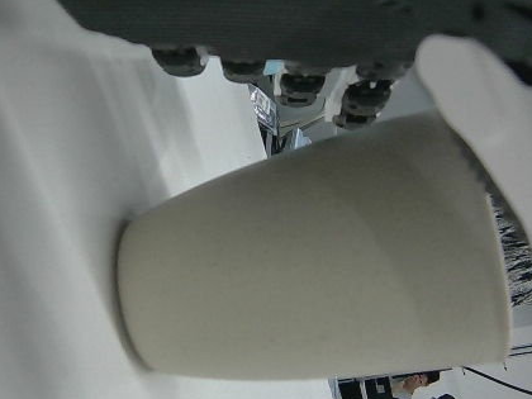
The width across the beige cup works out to 6 cm.
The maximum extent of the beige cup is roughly 11 cm.
